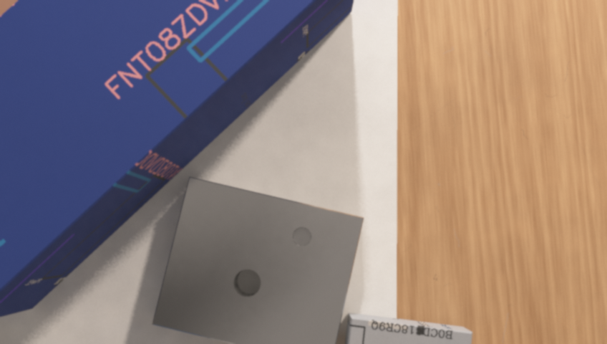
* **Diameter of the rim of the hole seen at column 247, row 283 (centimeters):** 1.5 cm
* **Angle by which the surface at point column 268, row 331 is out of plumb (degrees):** 90 deg
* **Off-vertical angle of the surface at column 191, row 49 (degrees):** 90 deg
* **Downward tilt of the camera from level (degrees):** 84 deg
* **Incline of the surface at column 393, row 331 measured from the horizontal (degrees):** 0 deg
